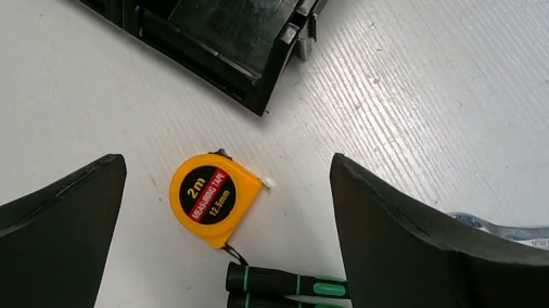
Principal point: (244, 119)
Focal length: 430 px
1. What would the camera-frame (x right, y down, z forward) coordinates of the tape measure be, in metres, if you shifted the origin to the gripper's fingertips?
(-0.014, 0.032, 0.138)
